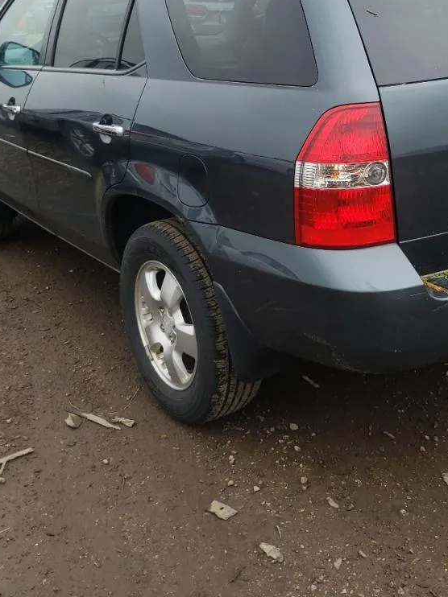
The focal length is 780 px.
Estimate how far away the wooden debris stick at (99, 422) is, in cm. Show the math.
Opposite edges: (79, 413), (121, 429)
Real size ≈ 17.1 cm
Apparent size = √((121 − 79)² + (429 − 413)²) = 45 px
Distance = focal length × real size ÷ apparent size = 780 × 17.1 ÷ 45 = 296.4 cm
